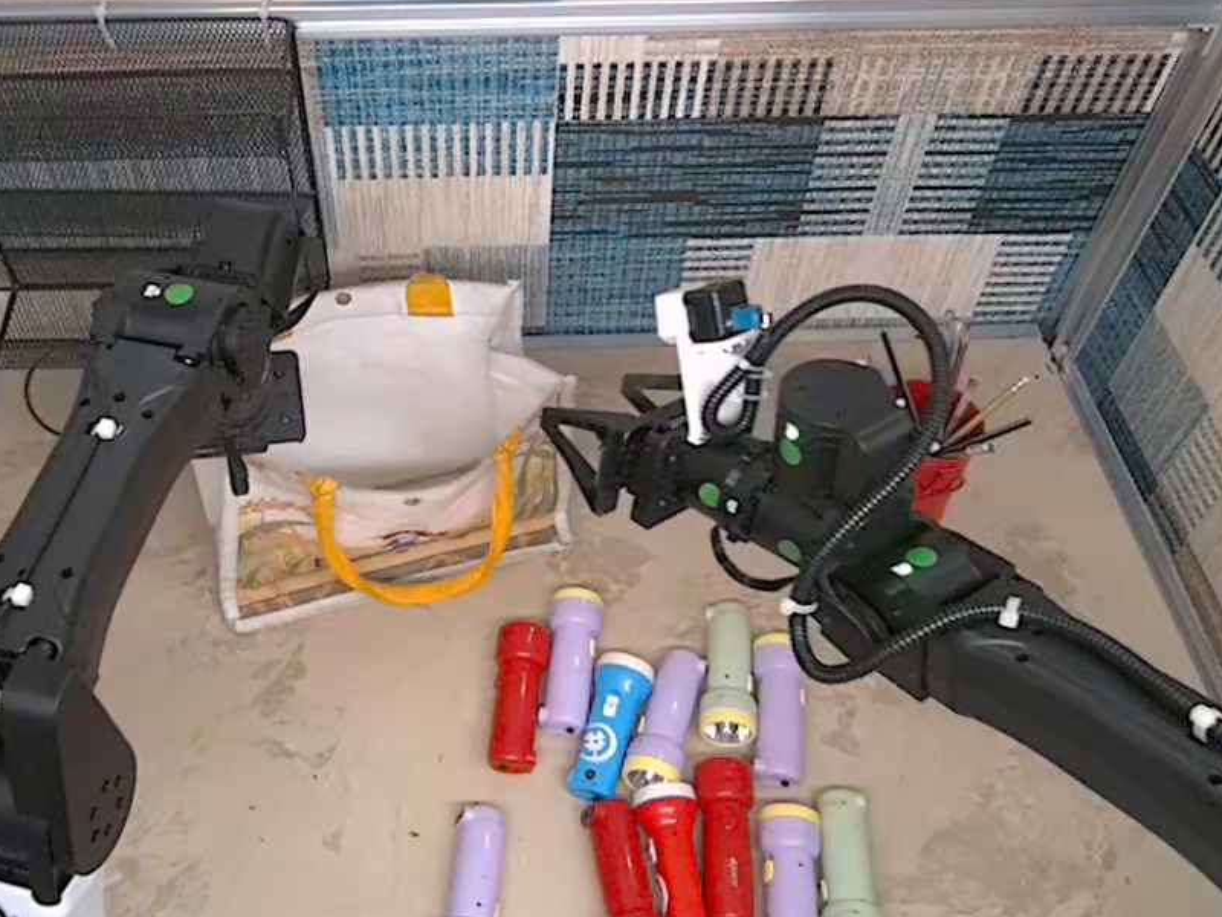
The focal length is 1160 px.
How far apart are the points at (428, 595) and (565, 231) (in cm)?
42.0
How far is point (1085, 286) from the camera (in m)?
1.207
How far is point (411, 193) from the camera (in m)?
1.130
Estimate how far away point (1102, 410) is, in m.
1.220
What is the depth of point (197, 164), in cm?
110.8
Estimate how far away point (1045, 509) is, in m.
1.097
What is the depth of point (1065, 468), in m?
1.135
